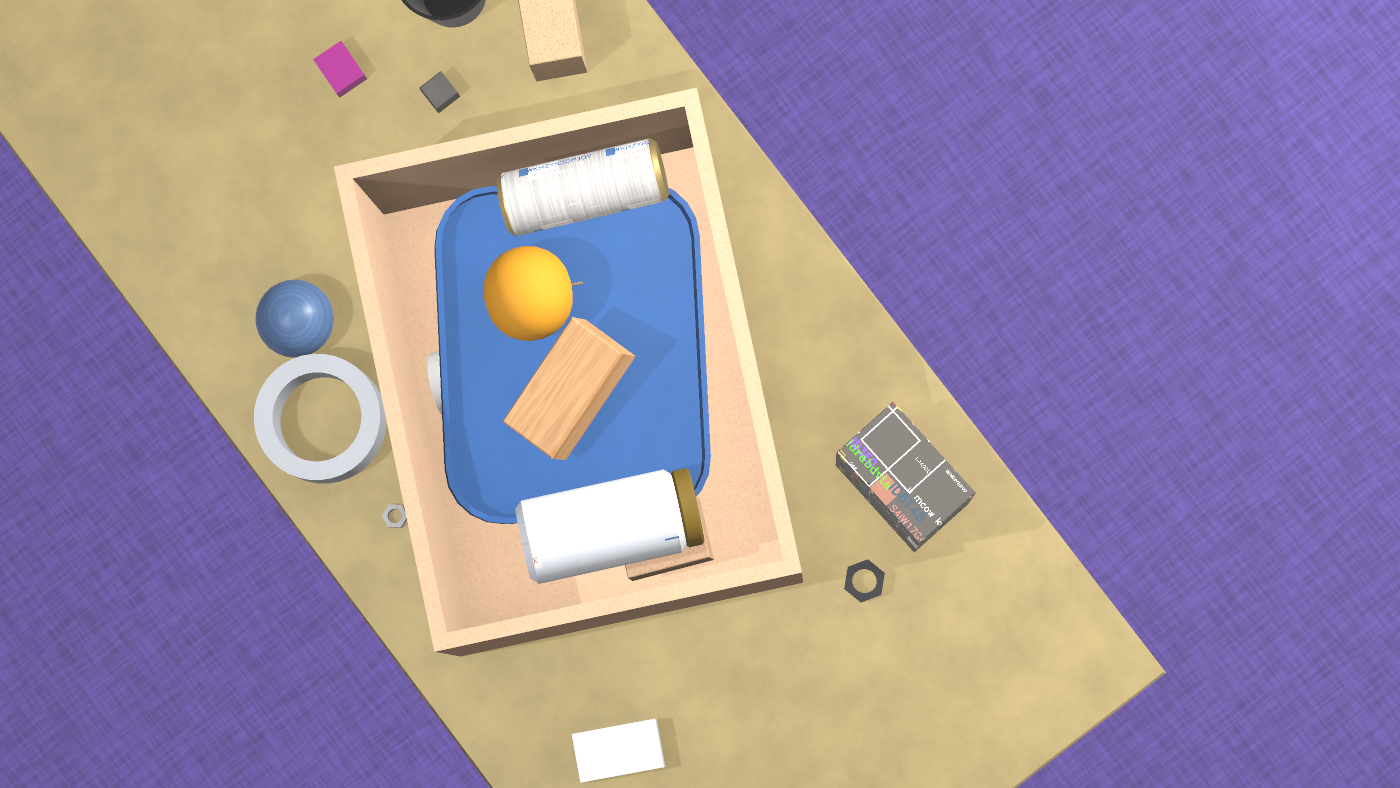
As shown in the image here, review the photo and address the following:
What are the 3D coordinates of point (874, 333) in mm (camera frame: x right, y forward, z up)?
(150, 3230, 52)

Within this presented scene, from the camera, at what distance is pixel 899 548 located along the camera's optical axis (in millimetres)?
3213

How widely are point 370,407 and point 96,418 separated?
0.851 m

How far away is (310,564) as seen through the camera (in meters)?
3.942

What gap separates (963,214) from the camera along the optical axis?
12.964ft

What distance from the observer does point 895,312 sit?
3.945 meters

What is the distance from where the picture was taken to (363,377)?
319.2cm

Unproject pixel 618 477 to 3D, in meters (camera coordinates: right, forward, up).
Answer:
(-0.068, 3.116, -0.069)

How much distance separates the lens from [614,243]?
3128 mm

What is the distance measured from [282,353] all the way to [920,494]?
22.32 inches

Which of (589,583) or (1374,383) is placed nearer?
(589,583)

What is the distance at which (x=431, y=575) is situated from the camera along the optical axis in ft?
9.853

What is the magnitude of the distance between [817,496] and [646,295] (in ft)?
0.791

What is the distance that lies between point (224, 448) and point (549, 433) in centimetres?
97.0

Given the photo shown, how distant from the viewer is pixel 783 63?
3.972 meters

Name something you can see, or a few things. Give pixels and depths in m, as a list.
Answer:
- can (582,187): 3.045 m
- nut (876,572): 3.195 m

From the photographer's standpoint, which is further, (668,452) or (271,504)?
(271,504)
